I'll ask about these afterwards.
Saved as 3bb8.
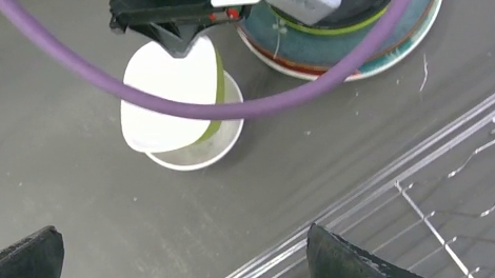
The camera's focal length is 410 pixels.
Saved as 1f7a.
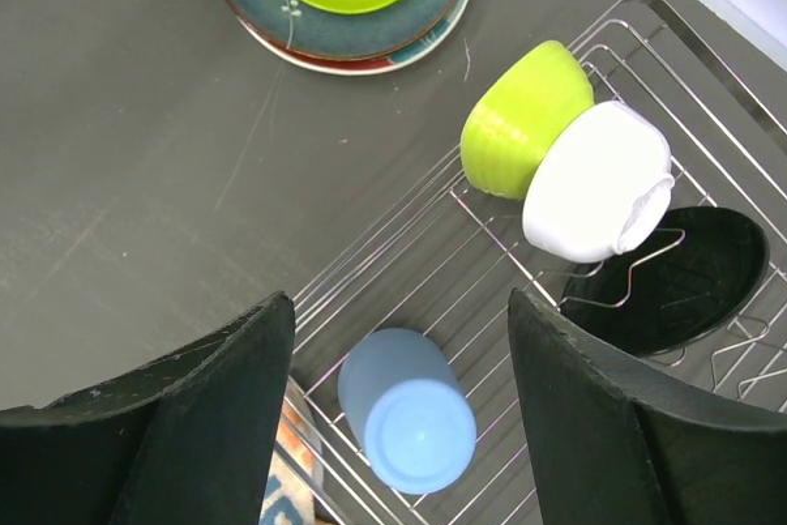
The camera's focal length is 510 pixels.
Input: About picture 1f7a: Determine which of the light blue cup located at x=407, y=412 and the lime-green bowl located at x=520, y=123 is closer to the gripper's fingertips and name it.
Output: light blue cup
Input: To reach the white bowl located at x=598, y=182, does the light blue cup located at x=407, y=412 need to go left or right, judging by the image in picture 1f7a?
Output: right
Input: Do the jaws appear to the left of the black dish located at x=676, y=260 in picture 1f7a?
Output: yes
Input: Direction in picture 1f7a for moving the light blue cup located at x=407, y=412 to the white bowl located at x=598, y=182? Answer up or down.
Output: up
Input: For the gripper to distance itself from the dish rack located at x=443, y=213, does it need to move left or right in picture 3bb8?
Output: left
